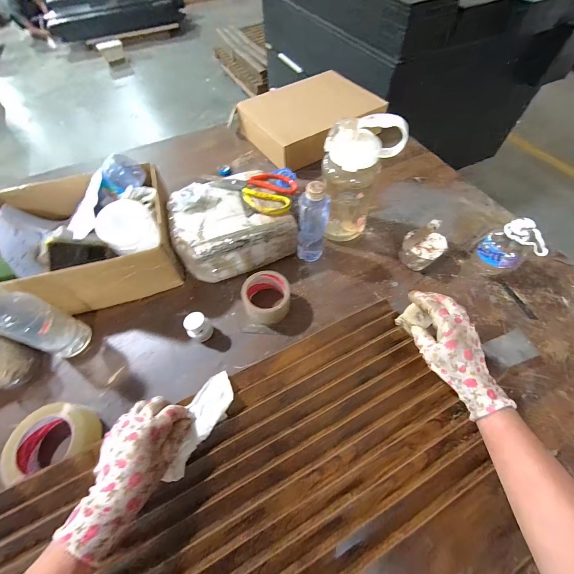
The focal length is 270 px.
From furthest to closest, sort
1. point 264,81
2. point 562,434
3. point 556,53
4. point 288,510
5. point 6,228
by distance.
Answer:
point 264,81, point 556,53, point 6,228, point 562,434, point 288,510

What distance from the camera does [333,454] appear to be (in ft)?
1.149

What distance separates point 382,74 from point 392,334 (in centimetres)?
115.7

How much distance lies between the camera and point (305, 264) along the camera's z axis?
1.905 feet

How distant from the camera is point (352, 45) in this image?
3.828ft

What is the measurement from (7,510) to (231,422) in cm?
29.0

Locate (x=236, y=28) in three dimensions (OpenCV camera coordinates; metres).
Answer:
(-0.407, -2.071, 2.130)

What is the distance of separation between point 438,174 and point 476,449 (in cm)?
67.0

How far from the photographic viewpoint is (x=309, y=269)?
1.895 feet

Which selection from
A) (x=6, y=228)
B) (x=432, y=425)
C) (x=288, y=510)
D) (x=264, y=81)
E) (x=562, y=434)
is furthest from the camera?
(x=264, y=81)

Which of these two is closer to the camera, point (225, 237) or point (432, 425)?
point (432, 425)

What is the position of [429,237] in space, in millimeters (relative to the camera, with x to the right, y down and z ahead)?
(296, -104, 551)

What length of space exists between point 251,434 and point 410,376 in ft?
0.811

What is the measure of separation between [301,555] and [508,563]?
0.259 meters

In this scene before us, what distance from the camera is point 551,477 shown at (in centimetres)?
26.1

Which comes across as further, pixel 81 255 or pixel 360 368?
pixel 81 255

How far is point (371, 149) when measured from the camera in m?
0.453

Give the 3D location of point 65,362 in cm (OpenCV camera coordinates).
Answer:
(-40.1, 13.6, 47.9)

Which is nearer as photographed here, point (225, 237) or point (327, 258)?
point (225, 237)

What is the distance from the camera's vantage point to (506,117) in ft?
4.590

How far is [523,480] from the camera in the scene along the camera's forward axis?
27.0 centimetres

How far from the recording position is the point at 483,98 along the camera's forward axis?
135.3 cm

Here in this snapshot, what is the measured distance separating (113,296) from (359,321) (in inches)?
18.93
